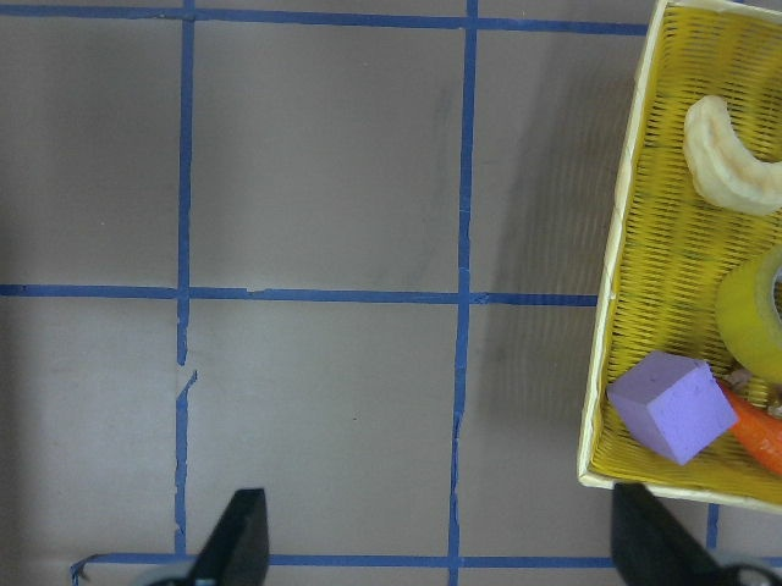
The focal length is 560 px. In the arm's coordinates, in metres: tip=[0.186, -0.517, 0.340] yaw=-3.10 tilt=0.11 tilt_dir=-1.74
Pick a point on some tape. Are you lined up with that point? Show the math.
Tape: at (455, 525)
Where the gripper would land: (400, 363)
Gap right in the image ~ 0.048 m
Gap up in the image ~ -0.149 m
Image right, in the arm's axes = (cos(yaw), sin(yaw)) = (cos(-3.10), sin(-3.10)) = (-0.999, -0.042)
Image up, in the arm's axes = (-sin(yaw), cos(yaw)) = (0.042, -0.999)
Move = gap right * image right + gap up * image up = 0.048 * (-0.999, -0.042) + (-0.149) * (0.042, -0.999) = (-0.054, 0.147) m
Goal = tip + move = (0.186, -0.517) + (-0.054, 0.147) = (0.132, -0.370) m
Distance to move = sqrt((-0.054)**2 + 0.147**2) = 0.157 m
Lined up (within 0.02 m)? 0.157 >= 0.02, so no
